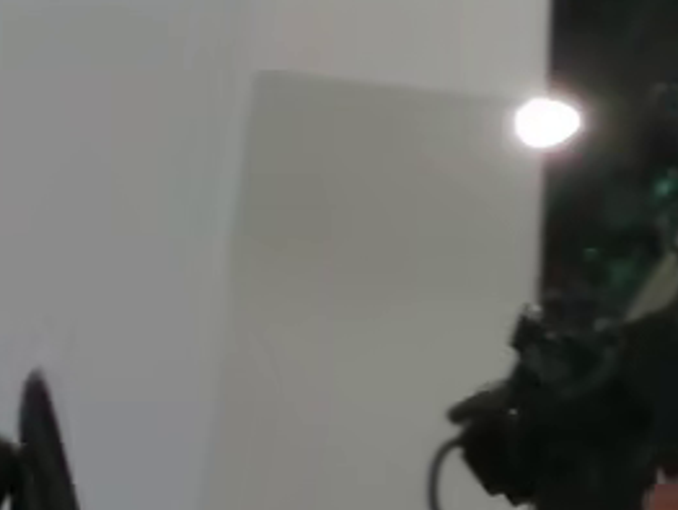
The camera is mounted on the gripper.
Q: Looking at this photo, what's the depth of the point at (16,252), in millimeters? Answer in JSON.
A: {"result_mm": 876}
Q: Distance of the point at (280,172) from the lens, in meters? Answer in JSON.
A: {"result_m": 2.104}
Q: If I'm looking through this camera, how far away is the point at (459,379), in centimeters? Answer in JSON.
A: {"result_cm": 198.4}
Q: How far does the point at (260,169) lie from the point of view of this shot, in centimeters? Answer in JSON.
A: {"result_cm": 210.5}
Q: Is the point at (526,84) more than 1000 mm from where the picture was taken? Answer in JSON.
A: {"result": true}
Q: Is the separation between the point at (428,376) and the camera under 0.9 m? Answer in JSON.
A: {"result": false}
